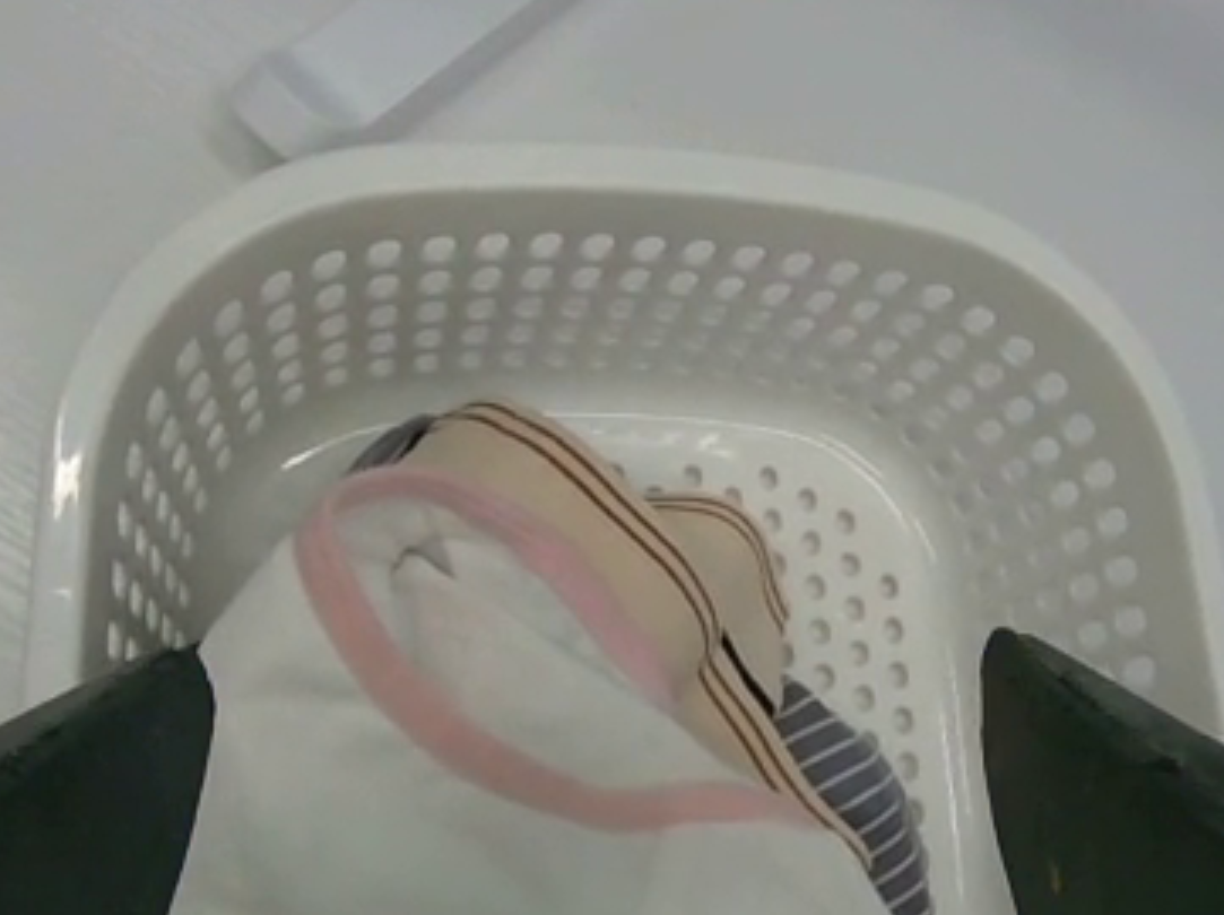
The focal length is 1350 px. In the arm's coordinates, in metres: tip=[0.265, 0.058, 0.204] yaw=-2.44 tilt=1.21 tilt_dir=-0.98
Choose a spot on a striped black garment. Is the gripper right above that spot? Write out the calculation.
Striped black garment: at (845, 764)
Spot straight below the gripper: (481, 766)
Error right in the image ≈ 0.096 m
Error up in the image ≈ 0.011 m
Image right, in the arm's axes = (cos(yaw), sin(yaw)) = (cos(-2.44), sin(-2.44)) = (-0.764, -0.645)
Image up, in the arm's axes = (-sin(yaw), cos(yaw)) = (0.645, -0.764)
Move = error right × image right + error up × image up = 0.096 × (-0.764, -0.645) + 0.011 × (0.645, -0.764) = (-0.066, -0.070) m
Target = tip + move = (0.265, 0.058) + (-0.066, -0.070) = (0.199, -0.012) m
Distance to move = √((-0.066)² + (-0.070)²) = 0.096 m
Lined up (within 0.02 m)? 0.096 ≥ 0.02, so no
